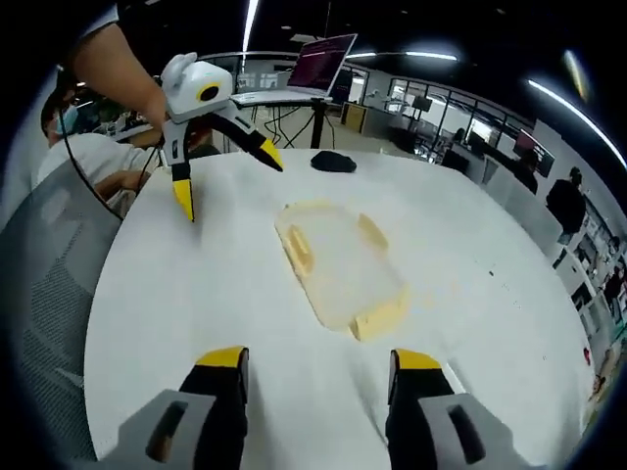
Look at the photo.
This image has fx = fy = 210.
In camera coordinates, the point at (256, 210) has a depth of 11.3 inches.
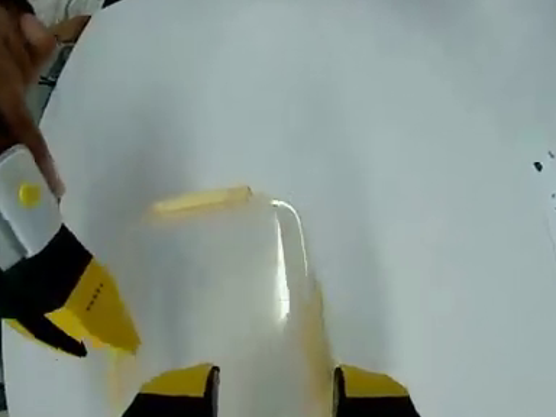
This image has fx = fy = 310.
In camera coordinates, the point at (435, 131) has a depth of 9.6 inches.
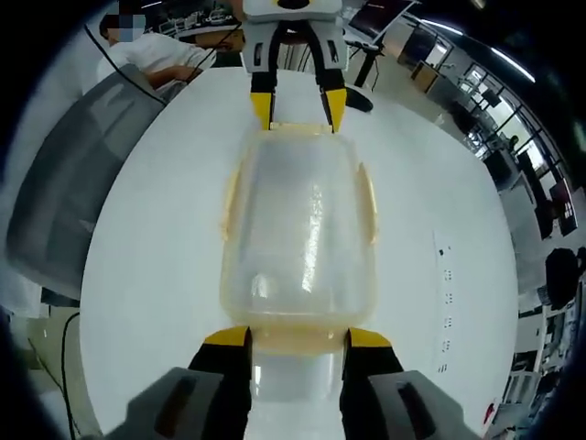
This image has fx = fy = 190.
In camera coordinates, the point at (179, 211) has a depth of 8.7 inches.
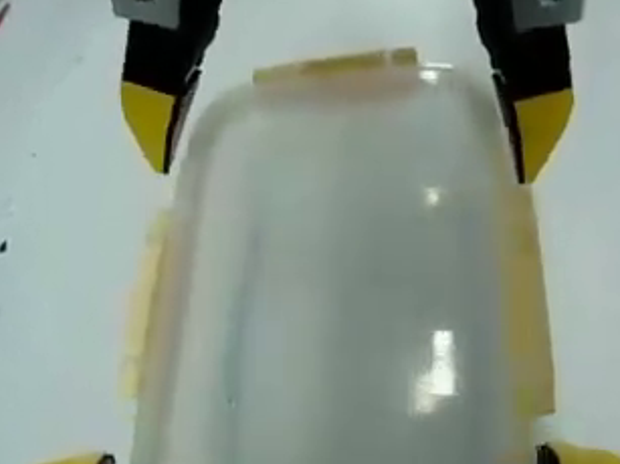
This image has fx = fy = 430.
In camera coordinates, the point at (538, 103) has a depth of 4.5 inches.
